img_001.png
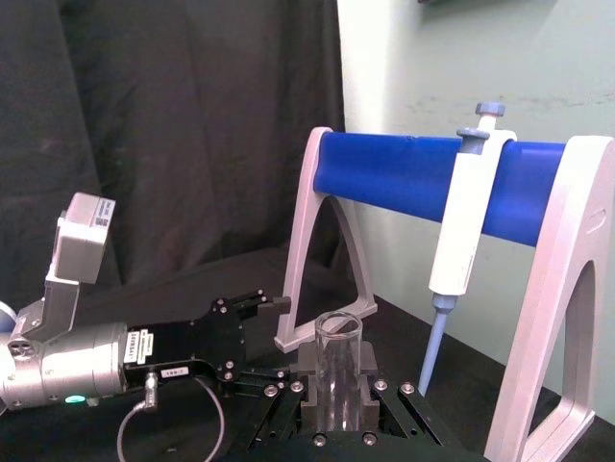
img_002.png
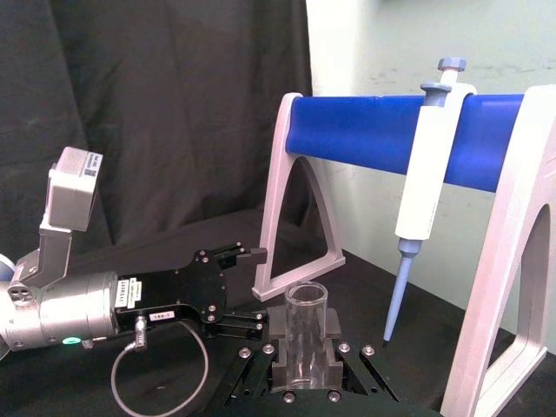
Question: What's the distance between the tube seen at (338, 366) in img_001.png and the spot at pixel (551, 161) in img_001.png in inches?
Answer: 8.2 inches

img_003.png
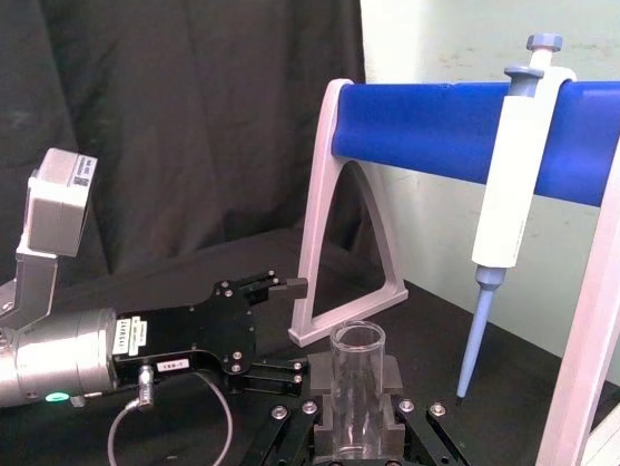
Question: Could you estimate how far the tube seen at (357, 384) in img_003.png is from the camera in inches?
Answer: 5.4 inches

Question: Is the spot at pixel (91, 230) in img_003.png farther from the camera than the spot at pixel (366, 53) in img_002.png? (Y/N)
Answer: N

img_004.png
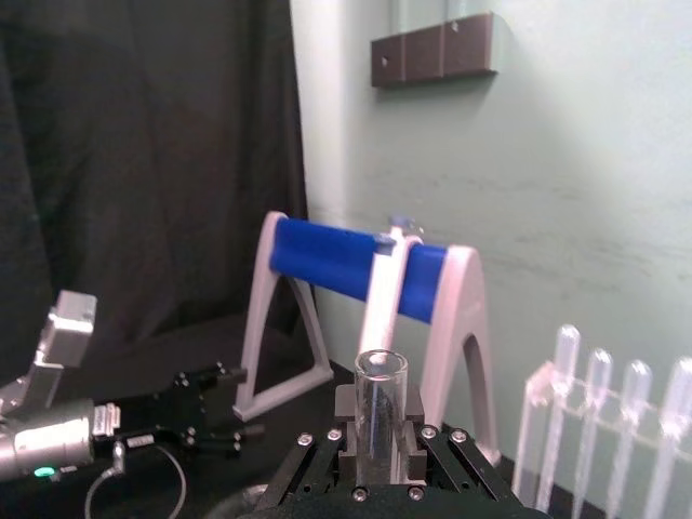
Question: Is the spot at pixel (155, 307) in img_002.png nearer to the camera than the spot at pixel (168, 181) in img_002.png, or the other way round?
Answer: The spot at pixel (155, 307) in img_002.png

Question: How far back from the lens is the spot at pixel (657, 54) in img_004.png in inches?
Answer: 21.9 inches

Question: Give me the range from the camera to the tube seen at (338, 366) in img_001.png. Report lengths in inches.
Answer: 5.4 inches

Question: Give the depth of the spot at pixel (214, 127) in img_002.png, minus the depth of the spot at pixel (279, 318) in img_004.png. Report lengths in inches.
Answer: -10.8 inches

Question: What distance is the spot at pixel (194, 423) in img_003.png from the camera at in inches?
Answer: 15.6 inches

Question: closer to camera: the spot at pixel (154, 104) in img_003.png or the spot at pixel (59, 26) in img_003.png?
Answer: The spot at pixel (59, 26) in img_003.png

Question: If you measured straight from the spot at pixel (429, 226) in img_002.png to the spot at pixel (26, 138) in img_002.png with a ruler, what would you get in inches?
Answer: 25.0 inches

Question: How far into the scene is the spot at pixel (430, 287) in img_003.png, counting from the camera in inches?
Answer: 41.1 inches

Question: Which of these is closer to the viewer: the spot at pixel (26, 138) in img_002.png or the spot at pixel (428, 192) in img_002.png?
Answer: The spot at pixel (428, 192) in img_002.png

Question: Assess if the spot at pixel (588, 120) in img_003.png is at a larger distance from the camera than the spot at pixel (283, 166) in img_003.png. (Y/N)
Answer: N

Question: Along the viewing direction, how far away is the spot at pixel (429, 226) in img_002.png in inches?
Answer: 10.6 inches

